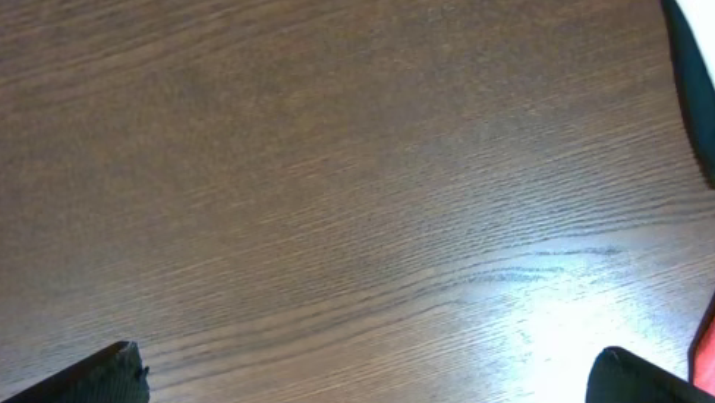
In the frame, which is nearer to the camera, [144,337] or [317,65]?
[317,65]

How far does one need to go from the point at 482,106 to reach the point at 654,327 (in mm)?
176

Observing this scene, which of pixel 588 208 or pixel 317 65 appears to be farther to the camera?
pixel 588 208

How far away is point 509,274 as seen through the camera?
0.273 metres

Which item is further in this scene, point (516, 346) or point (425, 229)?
point (516, 346)

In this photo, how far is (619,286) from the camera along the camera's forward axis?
278 mm

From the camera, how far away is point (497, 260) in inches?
10.63

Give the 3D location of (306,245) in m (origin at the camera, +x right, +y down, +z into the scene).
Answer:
(-0.027, 0.024, 0.262)

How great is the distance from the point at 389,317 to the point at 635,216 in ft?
0.501

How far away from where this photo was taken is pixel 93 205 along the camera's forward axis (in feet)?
0.822

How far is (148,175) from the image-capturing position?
0.815 feet

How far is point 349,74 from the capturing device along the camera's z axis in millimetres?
242

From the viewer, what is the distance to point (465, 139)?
0.829ft

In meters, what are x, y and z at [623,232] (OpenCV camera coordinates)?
(0.154, 0.018, 0.270)

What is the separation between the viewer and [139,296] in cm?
26.4

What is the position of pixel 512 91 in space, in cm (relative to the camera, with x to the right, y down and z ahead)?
(8.2, -5.8, 24.8)

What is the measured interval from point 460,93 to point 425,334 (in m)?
0.139

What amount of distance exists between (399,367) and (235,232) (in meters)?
0.124

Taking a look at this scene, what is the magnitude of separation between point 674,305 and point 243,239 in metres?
0.259

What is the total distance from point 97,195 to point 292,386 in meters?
0.152

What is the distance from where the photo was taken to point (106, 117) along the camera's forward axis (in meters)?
0.241
